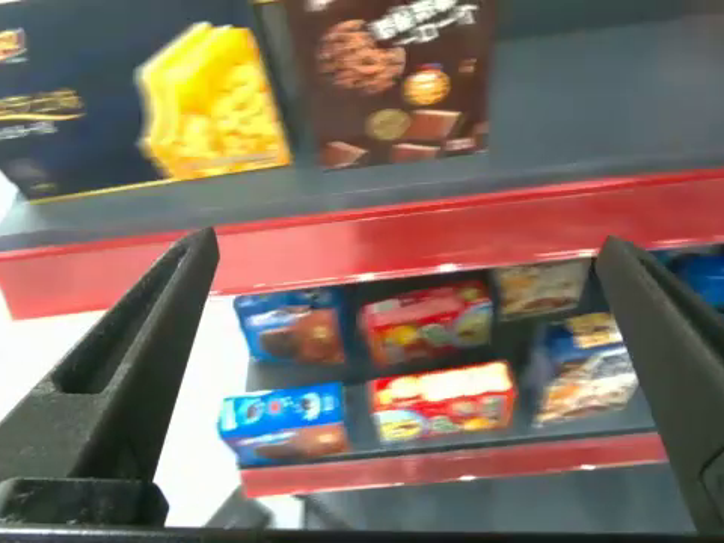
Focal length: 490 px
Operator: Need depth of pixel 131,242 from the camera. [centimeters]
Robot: 27.1 cm.
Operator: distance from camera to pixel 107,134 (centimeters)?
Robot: 26.2 cm.
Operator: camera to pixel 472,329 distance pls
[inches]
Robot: 24.2 in.
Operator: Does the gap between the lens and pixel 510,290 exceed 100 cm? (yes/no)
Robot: No.
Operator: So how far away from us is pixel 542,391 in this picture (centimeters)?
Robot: 51.4 cm.
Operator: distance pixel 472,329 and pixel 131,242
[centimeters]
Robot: 44.2 cm.
